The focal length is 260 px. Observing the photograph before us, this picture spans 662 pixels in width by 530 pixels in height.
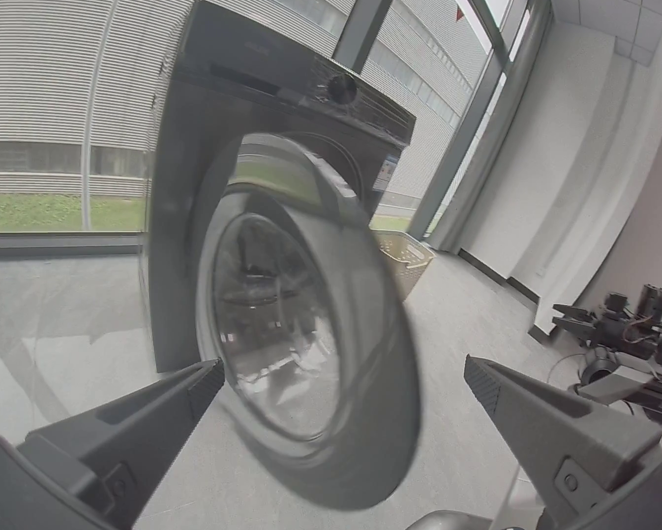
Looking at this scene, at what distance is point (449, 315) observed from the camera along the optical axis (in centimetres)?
149.7

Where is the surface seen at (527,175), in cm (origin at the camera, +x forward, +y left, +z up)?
(199.7, -192.9, 82.5)

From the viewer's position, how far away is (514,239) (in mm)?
2248

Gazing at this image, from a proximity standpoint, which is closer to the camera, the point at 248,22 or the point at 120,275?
the point at 248,22

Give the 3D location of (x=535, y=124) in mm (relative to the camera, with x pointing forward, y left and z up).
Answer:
(1775, -1971, 1293)

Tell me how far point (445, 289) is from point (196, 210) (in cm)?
179.8

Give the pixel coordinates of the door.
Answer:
[310,349]

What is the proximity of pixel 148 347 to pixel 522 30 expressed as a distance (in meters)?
3.32

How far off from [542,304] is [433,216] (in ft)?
4.33

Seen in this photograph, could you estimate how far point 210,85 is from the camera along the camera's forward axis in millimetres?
295

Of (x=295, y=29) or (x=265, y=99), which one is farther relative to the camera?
(x=295, y=29)

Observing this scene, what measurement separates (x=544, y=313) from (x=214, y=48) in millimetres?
2373

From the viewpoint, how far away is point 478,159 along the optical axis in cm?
200.6

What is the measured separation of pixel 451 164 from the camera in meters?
2.04

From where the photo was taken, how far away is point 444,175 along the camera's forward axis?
2.10m

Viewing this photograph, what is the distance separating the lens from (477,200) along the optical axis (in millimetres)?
2377

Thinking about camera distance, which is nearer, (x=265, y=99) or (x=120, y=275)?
(x=265, y=99)

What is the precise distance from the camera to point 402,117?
0.57 metres
